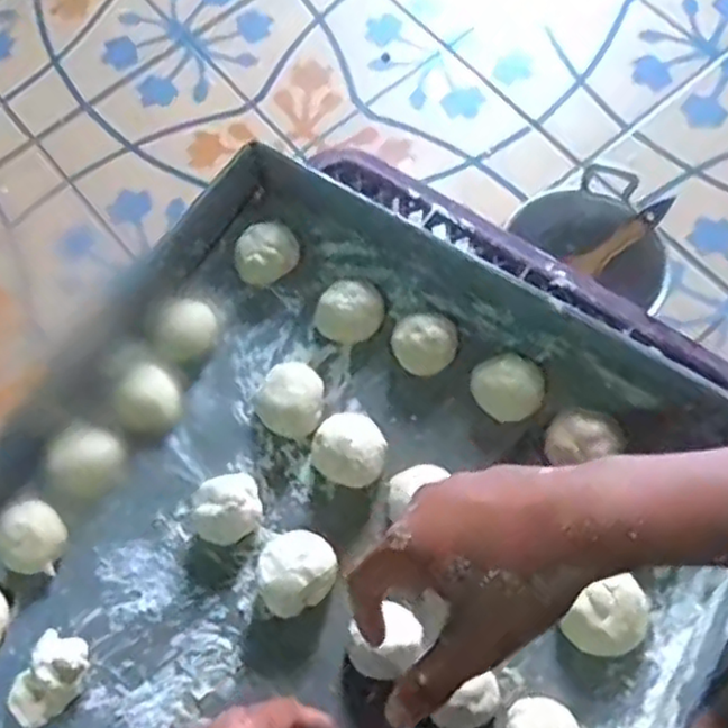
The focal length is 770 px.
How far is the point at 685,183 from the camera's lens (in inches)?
36.48

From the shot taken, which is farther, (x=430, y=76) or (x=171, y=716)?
(x=430, y=76)

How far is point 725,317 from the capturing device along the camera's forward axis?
870 millimetres

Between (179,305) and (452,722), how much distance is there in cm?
34.1

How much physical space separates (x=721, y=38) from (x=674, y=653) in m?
0.859

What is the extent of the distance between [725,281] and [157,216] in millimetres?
681

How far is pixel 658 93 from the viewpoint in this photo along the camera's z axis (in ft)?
3.224

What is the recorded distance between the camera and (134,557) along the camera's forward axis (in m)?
0.529

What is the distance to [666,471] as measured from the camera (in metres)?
0.311

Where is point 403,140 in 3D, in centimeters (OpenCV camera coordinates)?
(5.1, -28.5, 98.0)

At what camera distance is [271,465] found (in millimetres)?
548

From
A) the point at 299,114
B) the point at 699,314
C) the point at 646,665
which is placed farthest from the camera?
the point at 299,114

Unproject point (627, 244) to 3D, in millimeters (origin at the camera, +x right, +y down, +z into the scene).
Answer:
(277, -126, 805)

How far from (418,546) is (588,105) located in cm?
80.5

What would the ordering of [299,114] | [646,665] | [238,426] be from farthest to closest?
[299,114], [238,426], [646,665]

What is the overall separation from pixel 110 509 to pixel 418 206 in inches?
13.03

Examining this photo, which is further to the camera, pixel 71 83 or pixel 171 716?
pixel 71 83

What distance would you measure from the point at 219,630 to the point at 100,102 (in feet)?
2.586

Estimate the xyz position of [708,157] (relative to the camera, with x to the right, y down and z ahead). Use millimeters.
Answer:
(423, -253, 940)

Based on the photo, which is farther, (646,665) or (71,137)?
(71,137)

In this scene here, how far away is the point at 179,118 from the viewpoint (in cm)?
101.5

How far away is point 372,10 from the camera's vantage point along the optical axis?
1.061 meters

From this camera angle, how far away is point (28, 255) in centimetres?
93.2
